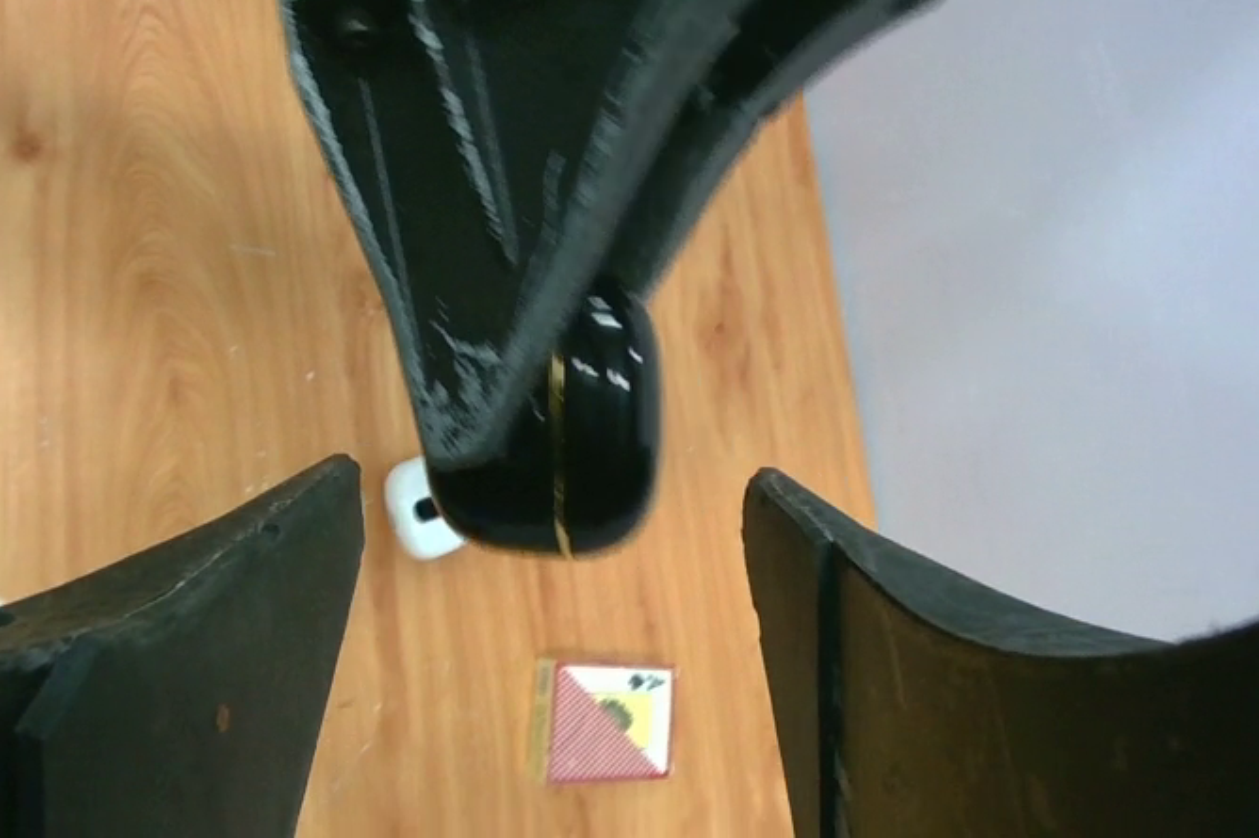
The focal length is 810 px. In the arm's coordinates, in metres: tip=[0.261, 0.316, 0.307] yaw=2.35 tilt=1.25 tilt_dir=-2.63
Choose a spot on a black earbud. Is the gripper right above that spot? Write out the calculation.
Black earbud: pixel (555, 499)
Where the gripper would land: (551, 479)
Gap right in the image ≈ -0.005 m
Gap up in the image ≈ -0.005 m
Image right, in the arm's axes = (cos(yaw), sin(yaw)) = (cos(2.35), sin(2.35)) = (-0.703, 0.711)
Image up, in the arm's axes = (-sin(yaw), cos(yaw)) = (-0.711, -0.703)
Move = gap right × image right + gap up × image up = -0.005 × (-0.703, 0.711) + (-0.005) × (-0.711, -0.703) = (0.007, 0.000) m
Target = tip + move = (0.261, 0.316) + (0.007, 0.000) = (0.268, 0.316) m
Distance to move = √(0.007² + 0.000²) = 0.007 m
Lined up (within 0.02 m)? 0.007 < 0.02, so yes
